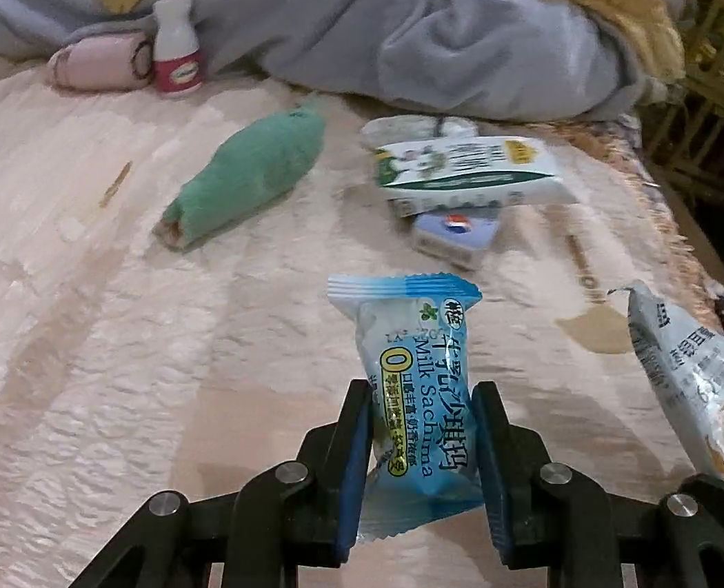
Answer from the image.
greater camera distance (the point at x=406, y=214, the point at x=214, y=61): The point at x=214, y=61.
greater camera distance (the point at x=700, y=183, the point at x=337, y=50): The point at x=700, y=183.
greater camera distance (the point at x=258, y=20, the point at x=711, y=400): The point at x=258, y=20.
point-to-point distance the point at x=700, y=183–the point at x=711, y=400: 123.9 cm.
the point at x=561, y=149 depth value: 34.0 cm.
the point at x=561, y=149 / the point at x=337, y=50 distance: 22.3 cm.
